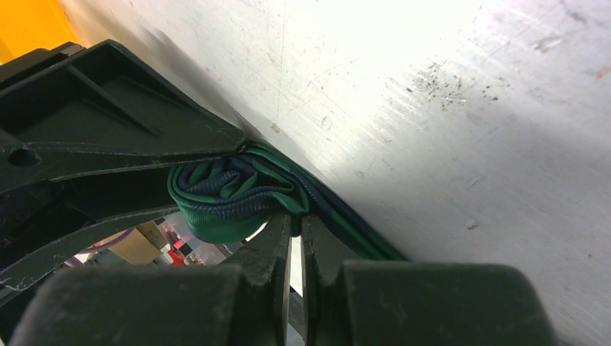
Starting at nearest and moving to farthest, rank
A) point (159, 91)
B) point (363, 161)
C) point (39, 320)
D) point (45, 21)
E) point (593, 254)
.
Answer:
point (39, 320) → point (593, 254) → point (363, 161) → point (159, 91) → point (45, 21)

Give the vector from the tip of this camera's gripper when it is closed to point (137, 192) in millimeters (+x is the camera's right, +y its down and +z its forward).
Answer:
(-83, -8, 12)

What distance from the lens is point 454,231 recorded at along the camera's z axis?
3.68 inches

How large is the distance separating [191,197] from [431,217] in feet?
0.316

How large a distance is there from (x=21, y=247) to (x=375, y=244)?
0.524 feet

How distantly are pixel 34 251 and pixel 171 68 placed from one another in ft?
0.367

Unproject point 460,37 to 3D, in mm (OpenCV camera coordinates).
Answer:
(31, -26, 60)

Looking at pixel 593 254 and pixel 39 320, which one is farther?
pixel 593 254

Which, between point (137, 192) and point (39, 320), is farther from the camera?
point (137, 192)

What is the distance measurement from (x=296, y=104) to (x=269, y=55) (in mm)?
19

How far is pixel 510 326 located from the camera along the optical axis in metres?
0.030

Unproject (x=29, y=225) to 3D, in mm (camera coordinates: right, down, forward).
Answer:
(-131, 26, 148)

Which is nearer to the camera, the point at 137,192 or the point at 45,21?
the point at 137,192

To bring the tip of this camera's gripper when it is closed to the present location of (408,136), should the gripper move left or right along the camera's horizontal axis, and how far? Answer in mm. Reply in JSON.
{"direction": "right", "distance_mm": 31}

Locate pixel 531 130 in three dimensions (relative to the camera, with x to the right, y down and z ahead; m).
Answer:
(0.045, -0.008, 0.061)

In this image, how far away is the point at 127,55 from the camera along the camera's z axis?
0.144 metres

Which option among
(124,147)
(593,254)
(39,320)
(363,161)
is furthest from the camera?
(124,147)

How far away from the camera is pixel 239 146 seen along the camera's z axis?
141 mm

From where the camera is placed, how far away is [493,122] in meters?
0.066

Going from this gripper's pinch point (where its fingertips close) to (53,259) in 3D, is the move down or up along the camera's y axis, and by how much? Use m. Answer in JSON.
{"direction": "down", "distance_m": 0.026}

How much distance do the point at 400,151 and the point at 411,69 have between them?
2.5 cm

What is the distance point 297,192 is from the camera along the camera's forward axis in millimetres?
138

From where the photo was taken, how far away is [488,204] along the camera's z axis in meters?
0.079

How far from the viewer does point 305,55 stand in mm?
93

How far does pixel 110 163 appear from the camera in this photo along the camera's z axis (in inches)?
4.96

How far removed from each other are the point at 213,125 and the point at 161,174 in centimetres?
4.9

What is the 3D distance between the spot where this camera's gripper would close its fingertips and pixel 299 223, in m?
0.013
